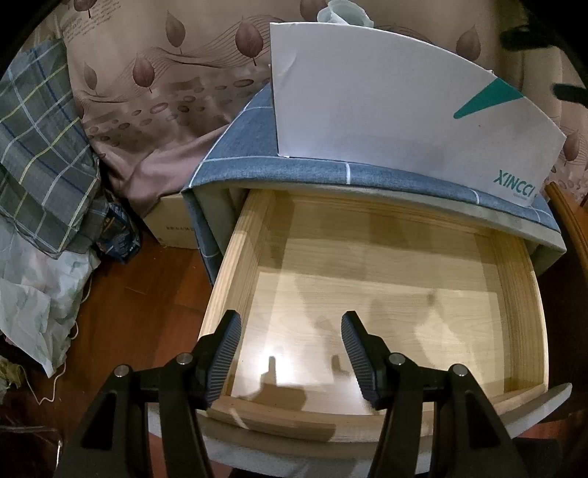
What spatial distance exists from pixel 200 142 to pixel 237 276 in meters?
0.446

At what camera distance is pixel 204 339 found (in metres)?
0.086

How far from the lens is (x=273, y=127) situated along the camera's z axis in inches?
8.28

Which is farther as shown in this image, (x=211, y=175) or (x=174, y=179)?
(x=174, y=179)

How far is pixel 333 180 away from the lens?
0.157 meters

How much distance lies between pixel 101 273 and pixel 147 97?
25.22 inches

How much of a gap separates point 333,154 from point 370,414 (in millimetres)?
248

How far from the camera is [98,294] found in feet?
1.924

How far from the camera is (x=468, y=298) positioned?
0.783ft

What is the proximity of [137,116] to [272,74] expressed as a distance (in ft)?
1.770

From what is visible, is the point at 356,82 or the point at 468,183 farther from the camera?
the point at 468,183

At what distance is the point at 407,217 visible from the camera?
12.31 inches

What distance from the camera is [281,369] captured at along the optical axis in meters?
0.210

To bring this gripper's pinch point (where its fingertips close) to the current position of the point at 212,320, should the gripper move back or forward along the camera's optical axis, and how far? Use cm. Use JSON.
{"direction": "forward", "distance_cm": 3.8}

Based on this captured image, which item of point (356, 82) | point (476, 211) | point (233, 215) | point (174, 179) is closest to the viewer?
point (356, 82)

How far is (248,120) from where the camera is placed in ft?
0.733

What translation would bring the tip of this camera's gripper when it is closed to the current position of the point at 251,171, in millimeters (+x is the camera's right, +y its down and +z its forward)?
(-28, -95, 29)

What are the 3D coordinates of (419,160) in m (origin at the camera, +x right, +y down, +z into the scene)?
(0.105, -0.076, 0.153)

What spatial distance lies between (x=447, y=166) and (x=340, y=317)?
7.41 inches

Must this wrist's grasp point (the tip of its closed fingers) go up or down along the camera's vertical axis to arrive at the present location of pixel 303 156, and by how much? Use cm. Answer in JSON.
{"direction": "up", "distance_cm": 11.3}

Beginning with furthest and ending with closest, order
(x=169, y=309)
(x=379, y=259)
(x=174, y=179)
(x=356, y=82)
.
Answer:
1. (x=169, y=309)
2. (x=174, y=179)
3. (x=379, y=259)
4. (x=356, y=82)

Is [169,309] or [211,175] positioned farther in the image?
[169,309]

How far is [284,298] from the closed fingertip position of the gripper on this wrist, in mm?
125

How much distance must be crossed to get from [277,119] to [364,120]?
64 millimetres

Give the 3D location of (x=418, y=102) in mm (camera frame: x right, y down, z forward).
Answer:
(89, -105, 113)

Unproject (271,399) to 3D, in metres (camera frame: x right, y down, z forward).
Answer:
(-0.019, 0.147, 0.193)

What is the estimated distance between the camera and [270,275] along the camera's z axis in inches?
10.62
